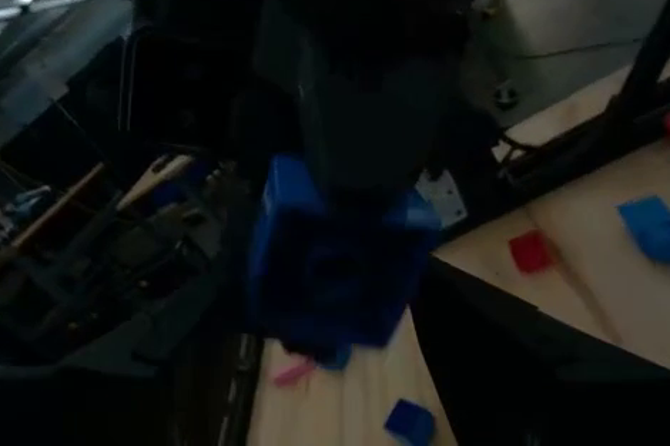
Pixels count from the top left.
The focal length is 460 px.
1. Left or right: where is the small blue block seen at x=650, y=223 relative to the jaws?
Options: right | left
right
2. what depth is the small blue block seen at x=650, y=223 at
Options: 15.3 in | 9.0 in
15.3 in
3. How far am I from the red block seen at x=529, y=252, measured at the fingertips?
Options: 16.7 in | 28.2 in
16.7 in
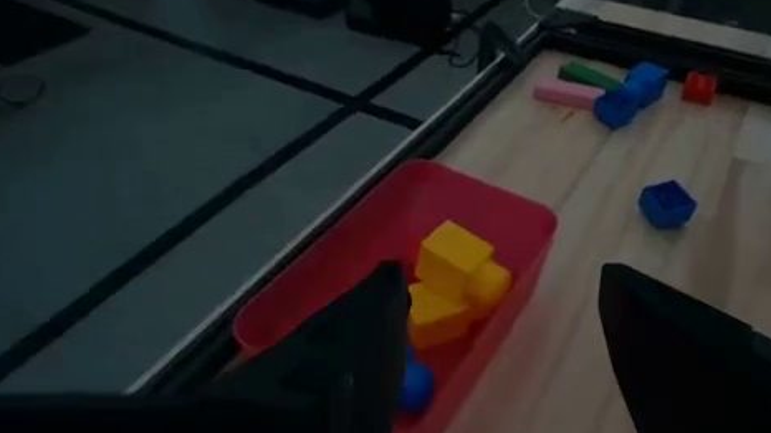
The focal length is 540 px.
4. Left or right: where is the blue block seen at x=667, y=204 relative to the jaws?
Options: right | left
right
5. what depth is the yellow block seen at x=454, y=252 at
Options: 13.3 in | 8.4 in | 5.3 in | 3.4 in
13.3 in
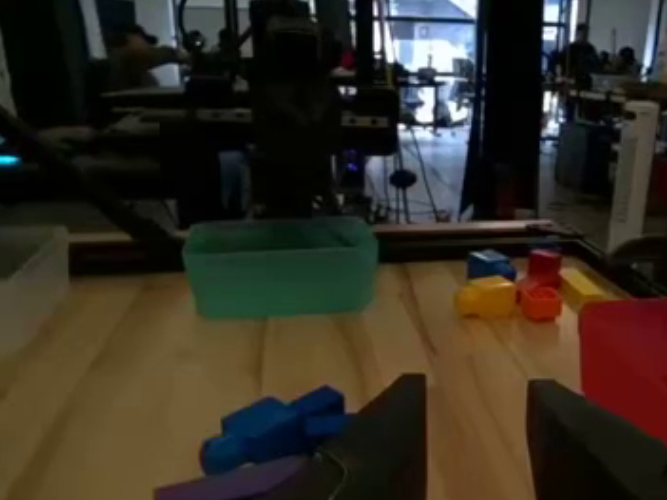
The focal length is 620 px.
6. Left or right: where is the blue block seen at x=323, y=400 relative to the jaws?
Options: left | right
left
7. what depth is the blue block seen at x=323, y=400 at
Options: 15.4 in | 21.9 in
15.4 in
